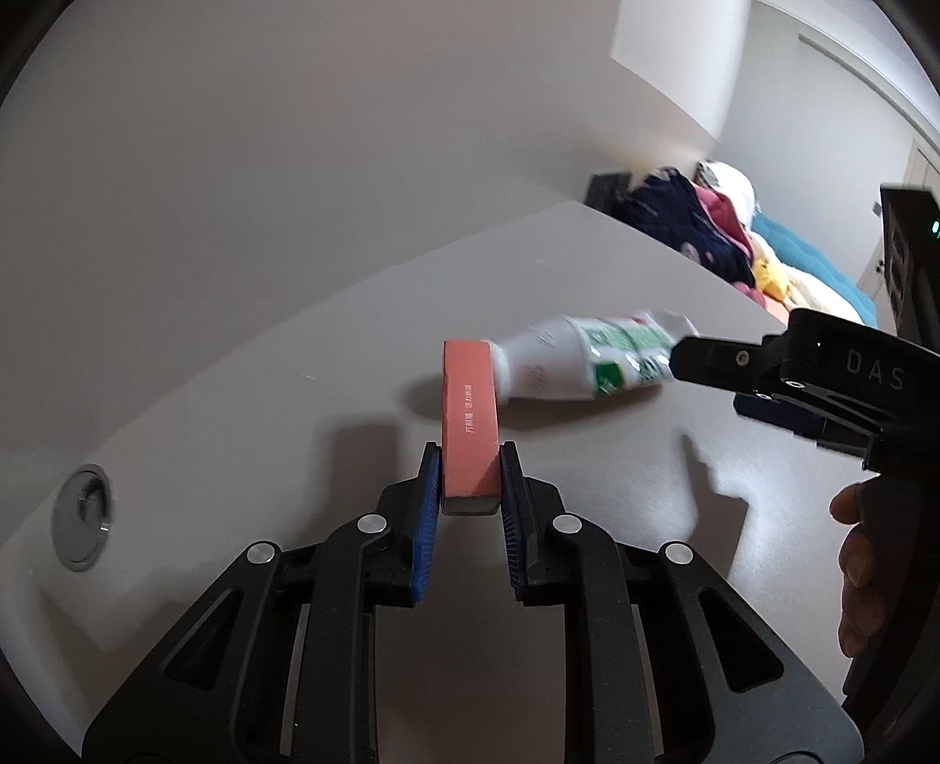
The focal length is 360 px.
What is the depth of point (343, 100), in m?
0.151
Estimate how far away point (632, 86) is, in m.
0.376
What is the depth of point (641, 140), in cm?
52.4
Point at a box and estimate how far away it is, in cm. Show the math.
Location: (470, 424)
Edges: (441, 428), (497, 427)
Size in the image = √((497 − 441)² + (428 − 427)²) = 56 px
Real size ≈ 1.9 cm
Depth = focal length × real size / size in the image = 360 × 1.9 / 56 = 12.2 cm
